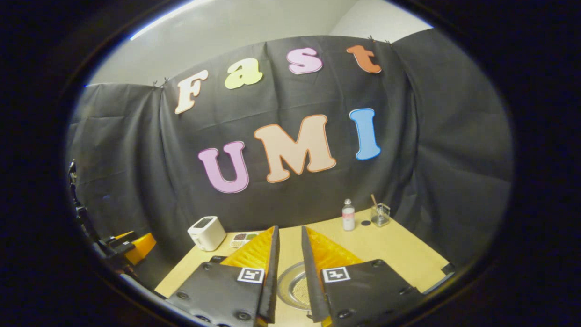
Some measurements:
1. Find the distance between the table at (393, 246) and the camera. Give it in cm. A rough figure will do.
The camera is 42 centimetres from the table at (393, 246).
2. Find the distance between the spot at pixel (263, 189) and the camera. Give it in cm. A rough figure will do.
I'd estimate 75 centimetres.
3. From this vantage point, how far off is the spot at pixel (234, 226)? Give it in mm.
It's 772 millimetres away.
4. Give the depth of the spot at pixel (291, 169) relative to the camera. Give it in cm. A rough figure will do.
Around 74 centimetres.
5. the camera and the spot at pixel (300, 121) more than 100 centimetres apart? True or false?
false
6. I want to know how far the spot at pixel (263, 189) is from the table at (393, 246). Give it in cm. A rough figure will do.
That's roughly 70 centimetres.
